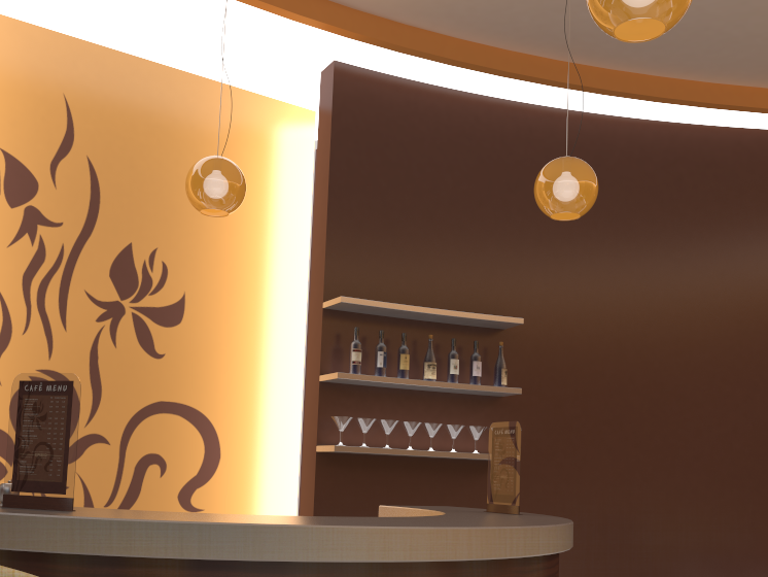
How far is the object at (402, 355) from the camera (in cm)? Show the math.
Edges: (405, 333), (401, 378)
Real size ≈ 27.4 cm
Size in pixels = sqrt((405 - 401)^2 + (378 - 333)^2) = 45 px
Focal length ≈ 910 px
Depth = focal length * real size / size in pixels = 910 * 27.4 / 45 = 554.1 cm
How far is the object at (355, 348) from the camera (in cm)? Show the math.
Edges: (357, 328), (355, 374)
Real size ≈ 27.8 cm
Size in pixels = sqrt((357 - 355)^2 + (374 - 328)^2) = 46 px
Depth = focal length * real size / size in pixels = 910 * 27.8 / 46 = 550.0 cm
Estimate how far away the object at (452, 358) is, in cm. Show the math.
Edges: (454, 339), (453, 383)
Real size ≈ 27.4 cm
Size in pixels = sqrt((454 - 453)^2 + (383 - 339)^2) = 44 px
Depth = focal length * real size / size in pixels = 910 * 27.4 / 44 = 566.7 cm
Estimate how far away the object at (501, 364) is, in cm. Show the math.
Edges: (500, 341), (500, 386)
Real size ≈ 28.7 cm
Size in pixels = 386 - 341 = 45 px
Depth = focal length * real size / size in pixels = 910 * 28.7 / 45 = 580.4 cm
